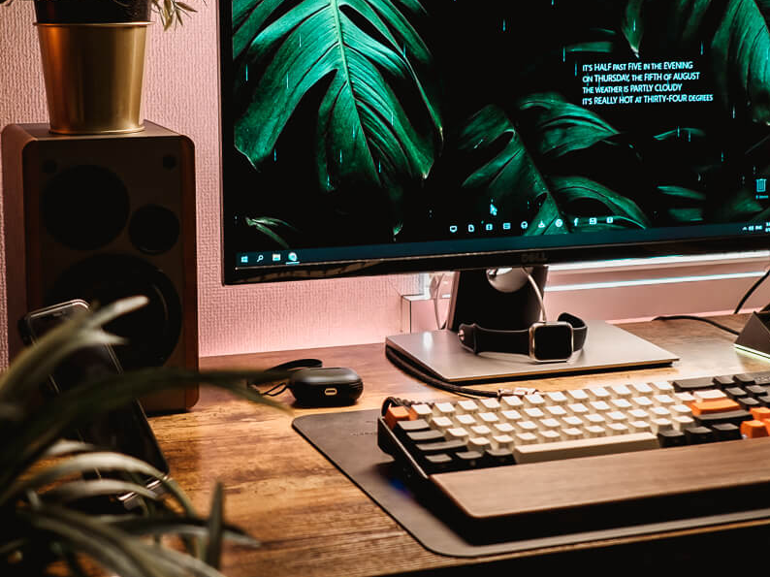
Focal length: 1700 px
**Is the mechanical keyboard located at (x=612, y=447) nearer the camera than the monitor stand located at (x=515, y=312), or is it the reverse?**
It's the mechanical keyboard.

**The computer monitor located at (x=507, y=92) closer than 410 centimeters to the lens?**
yes

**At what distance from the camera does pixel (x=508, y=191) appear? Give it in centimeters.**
The camera is 181.1 centimeters from pixel (x=508, y=191).

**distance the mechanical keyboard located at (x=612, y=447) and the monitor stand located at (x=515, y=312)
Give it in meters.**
Close to 0.386 meters.

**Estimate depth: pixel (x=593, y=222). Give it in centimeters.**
It's roughly 184.8 centimeters from the lens.

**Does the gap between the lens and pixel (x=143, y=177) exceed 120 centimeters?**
yes

